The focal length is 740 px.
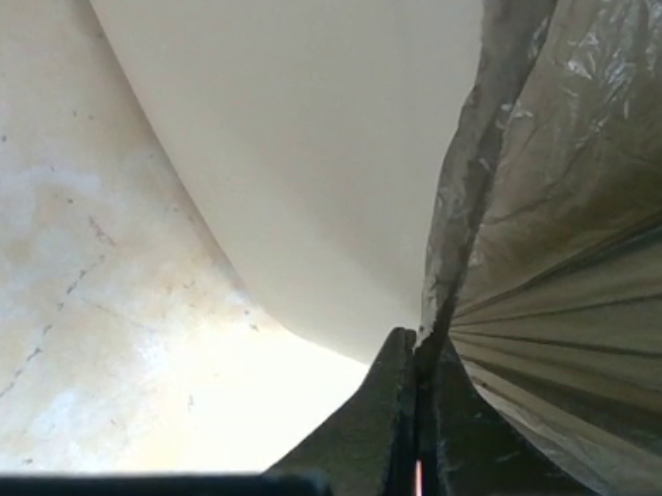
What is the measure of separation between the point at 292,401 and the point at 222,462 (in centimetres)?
3.2

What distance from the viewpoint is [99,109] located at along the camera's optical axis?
0.674 ft

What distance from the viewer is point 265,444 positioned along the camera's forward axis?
255 mm

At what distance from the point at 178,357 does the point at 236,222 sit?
4.5cm

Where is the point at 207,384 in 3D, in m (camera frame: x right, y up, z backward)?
(-0.038, -0.043, -0.237)

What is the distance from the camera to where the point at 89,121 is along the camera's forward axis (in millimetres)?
204

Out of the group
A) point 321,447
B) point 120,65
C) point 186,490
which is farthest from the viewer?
point 120,65

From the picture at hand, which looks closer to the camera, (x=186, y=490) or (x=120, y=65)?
(x=186, y=490)

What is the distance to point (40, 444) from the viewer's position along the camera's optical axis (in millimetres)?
205

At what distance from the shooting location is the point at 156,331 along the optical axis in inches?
8.82

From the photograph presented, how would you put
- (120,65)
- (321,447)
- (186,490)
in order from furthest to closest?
(120,65), (321,447), (186,490)

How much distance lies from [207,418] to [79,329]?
0.05m

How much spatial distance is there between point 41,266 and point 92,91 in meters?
0.05

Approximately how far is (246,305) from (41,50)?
0.10 metres

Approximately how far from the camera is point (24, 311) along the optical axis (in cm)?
19.9

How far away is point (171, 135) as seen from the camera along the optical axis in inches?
8.38

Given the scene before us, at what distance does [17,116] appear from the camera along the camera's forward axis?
7.58 inches

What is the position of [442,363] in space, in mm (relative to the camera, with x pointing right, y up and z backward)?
(19, -19, -121)

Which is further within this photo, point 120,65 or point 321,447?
point 120,65

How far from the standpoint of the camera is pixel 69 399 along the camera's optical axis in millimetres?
210

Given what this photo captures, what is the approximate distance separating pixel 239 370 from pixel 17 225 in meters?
0.08

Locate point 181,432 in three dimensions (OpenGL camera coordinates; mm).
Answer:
(-45, -57, -233)
